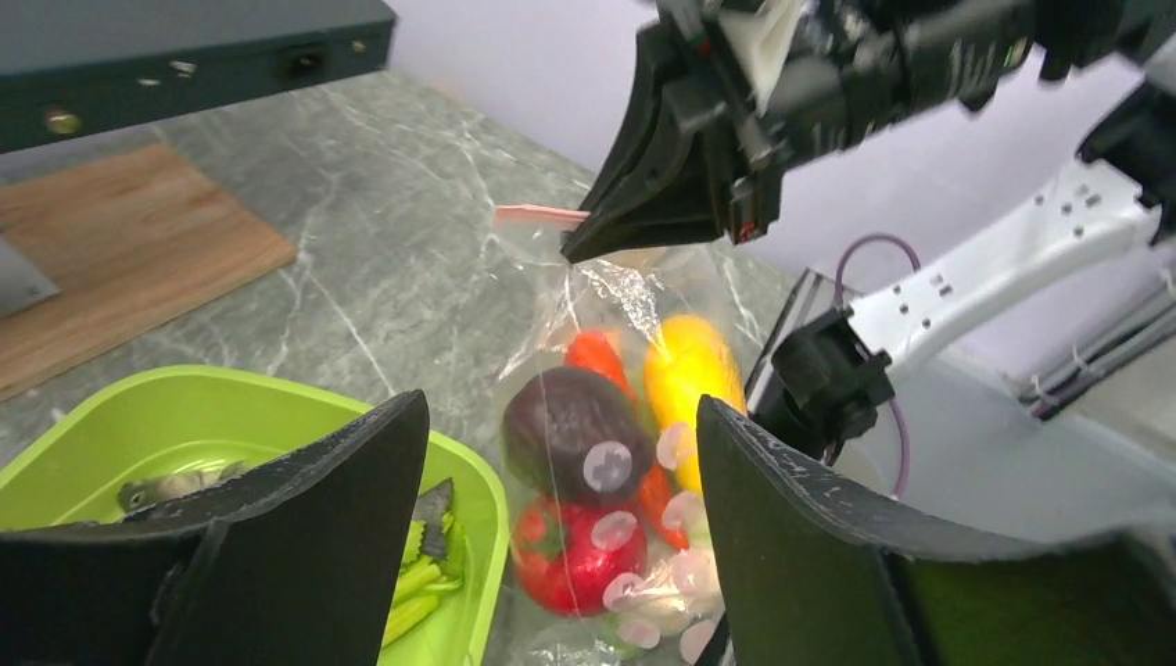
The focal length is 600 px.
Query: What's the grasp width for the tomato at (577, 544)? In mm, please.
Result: about 79mm
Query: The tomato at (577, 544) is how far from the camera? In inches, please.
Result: about 13in
